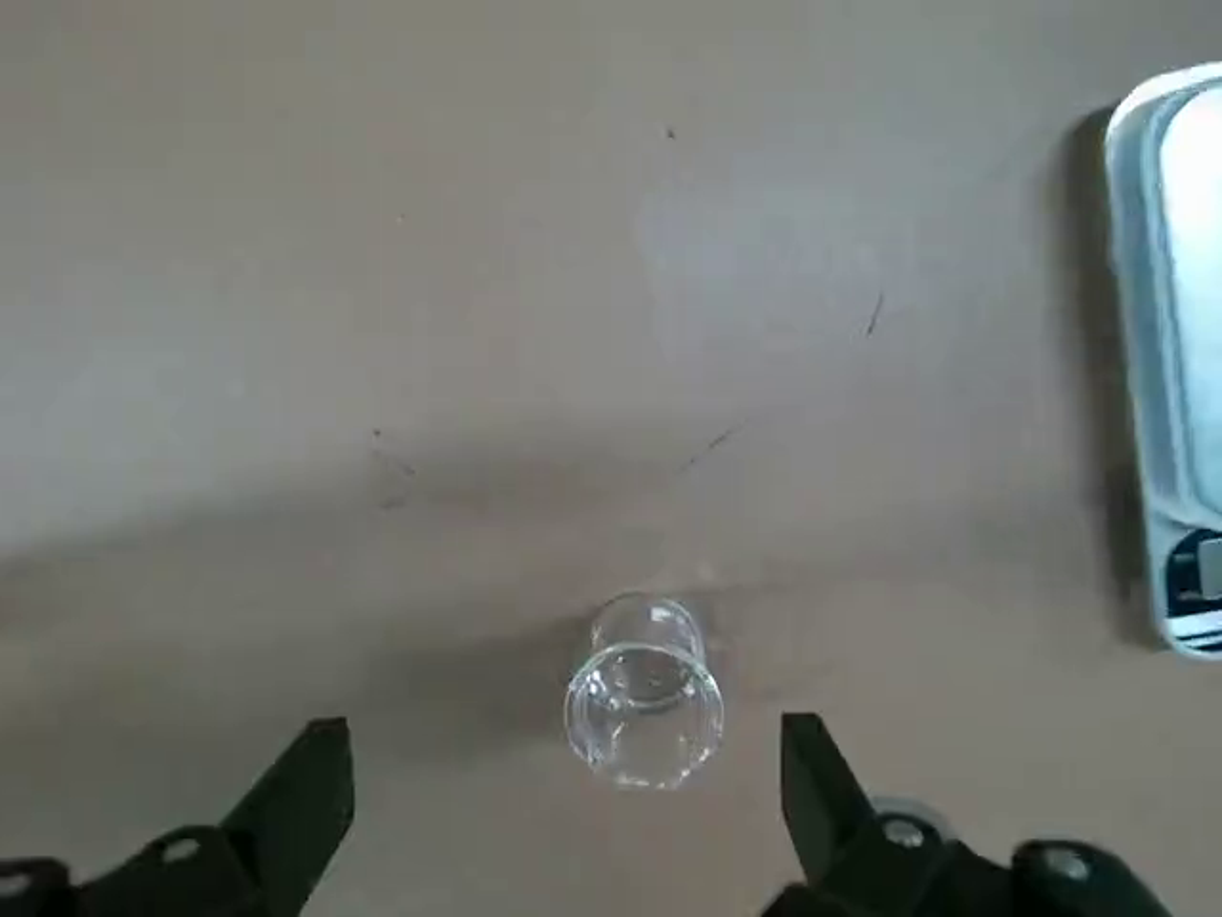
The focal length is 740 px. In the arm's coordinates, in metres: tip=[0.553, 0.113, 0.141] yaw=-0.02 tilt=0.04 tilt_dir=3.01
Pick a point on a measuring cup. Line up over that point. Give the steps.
Measuring cup: pixel (646, 690)
Where the gripper would land: (606, 563)
Offset right in the image ≈ 0.015 m
Offset up in the image ≈ -0.051 m
Image right, in the arm's axes = (cos(yaw), sin(yaw)) = (cos(-0.02), sin(-0.02)) = (1.000, -0.020)
Image up, in the arm's axes = (-sin(yaw), cos(yaw)) = (0.020, 1.000)
Move = offset right × image right + offset up × image up = 0.015 × (1.000, -0.020) + (-0.051) × (0.020, 1.000) = (0.014, -0.051) m
Goal = tip + move = (0.553, 0.113) + (0.014, -0.051) = (0.567, 0.062) m
Length of the move = √(0.014² + (-0.051)²) = 0.053 m
Lined up to begin with (within 0.02 m)? 0.053 ≥ 0.02, so no
